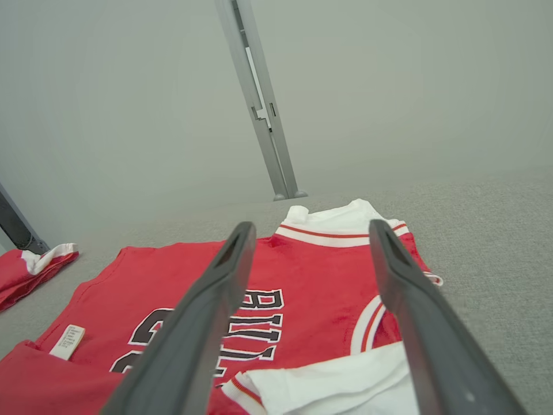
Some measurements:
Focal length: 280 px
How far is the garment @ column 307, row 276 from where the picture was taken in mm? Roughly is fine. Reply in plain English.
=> Roughly 294 millimetres.
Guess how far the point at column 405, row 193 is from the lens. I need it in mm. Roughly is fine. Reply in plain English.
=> About 413 millimetres from the camera.
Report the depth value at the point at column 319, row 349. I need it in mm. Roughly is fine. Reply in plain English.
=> Approximately 220 millimetres.
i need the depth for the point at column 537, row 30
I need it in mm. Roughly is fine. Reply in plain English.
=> 548 millimetres or so.
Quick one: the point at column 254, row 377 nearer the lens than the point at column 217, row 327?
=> No
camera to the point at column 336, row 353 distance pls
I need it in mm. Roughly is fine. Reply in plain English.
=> The depth is 213 millimetres.
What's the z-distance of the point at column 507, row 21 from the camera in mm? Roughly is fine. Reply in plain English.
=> Looks like 555 millimetres.
